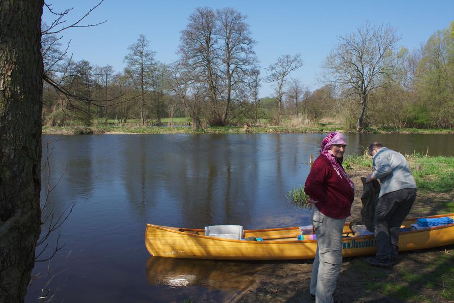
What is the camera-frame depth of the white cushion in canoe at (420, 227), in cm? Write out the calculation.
Edges: (411, 226), (434, 226)
Real span across the line of sight ≈ 37.8 cm
Apparent span = 434 - 411 = 23 px
Focal length ≈ 330 px
Distance = focal length · real span / apparent span = 330 · 37.8 / 23 = 542.3 cm
